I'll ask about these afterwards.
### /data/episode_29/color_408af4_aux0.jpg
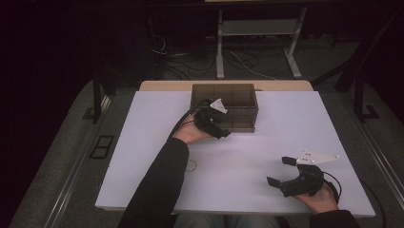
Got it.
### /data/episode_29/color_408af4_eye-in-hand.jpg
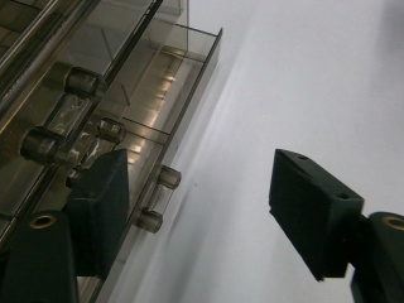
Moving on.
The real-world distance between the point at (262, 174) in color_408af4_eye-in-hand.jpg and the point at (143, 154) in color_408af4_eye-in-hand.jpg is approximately 0.076 m.
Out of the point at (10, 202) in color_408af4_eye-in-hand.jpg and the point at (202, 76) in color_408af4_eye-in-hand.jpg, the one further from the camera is the point at (202, 76) in color_408af4_eye-in-hand.jpg.
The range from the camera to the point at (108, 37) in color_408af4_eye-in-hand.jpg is 0.104 m.
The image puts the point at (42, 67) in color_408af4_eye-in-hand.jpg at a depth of 0.074 m.
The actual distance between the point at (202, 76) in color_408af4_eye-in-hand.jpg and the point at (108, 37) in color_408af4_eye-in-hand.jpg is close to 0.096 m.
